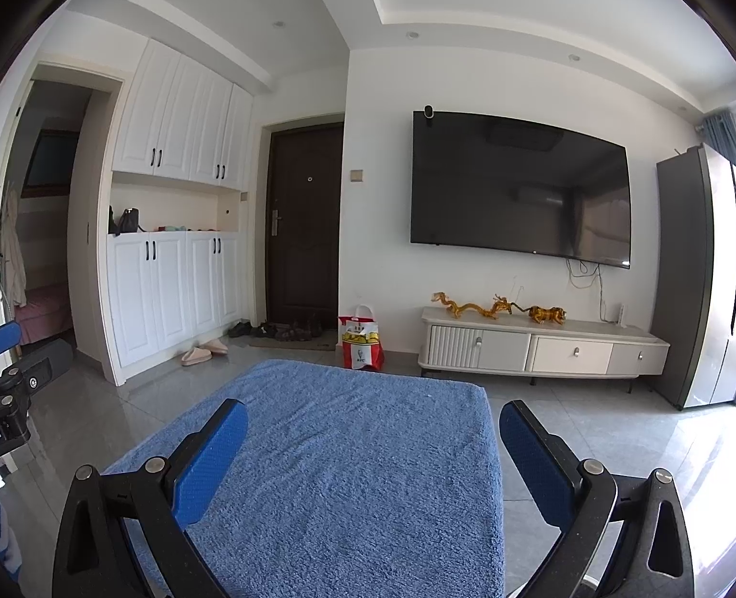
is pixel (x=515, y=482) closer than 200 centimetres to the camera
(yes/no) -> Yes.
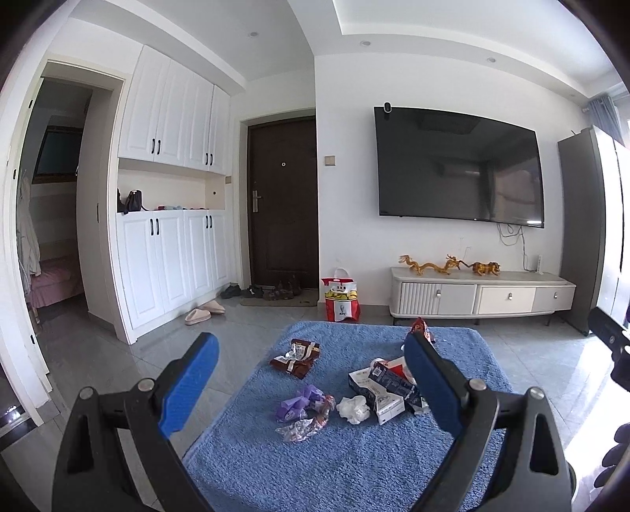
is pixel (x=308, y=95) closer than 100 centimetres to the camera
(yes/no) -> No.
